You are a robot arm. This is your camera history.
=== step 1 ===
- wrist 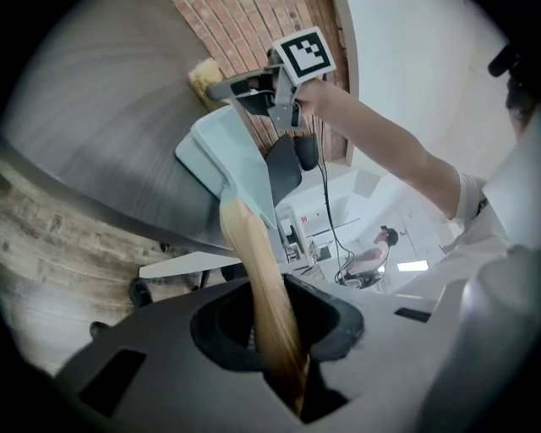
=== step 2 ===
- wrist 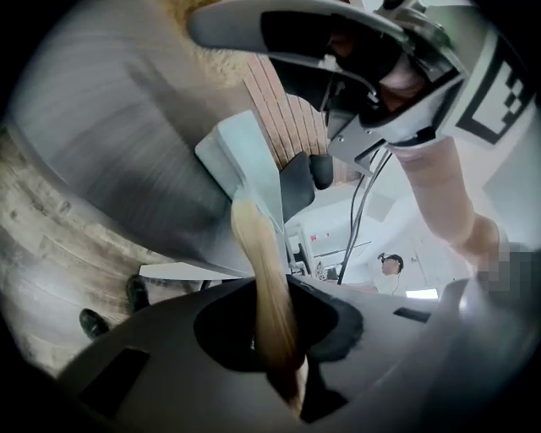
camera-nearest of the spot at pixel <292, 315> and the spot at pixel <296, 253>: spot at pixel <292, 315>
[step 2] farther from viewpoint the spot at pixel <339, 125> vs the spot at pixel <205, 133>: spot at pixel <205, 133>
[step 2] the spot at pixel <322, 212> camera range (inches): 43
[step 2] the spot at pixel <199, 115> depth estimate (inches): 5
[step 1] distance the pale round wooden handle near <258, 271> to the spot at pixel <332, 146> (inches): 47
